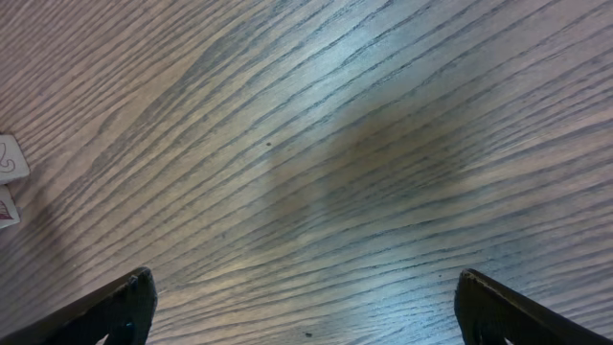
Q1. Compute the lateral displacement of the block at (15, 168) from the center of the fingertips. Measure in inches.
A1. Left by 7.8 in.

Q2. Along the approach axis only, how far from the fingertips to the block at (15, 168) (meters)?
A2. 0.120 m.

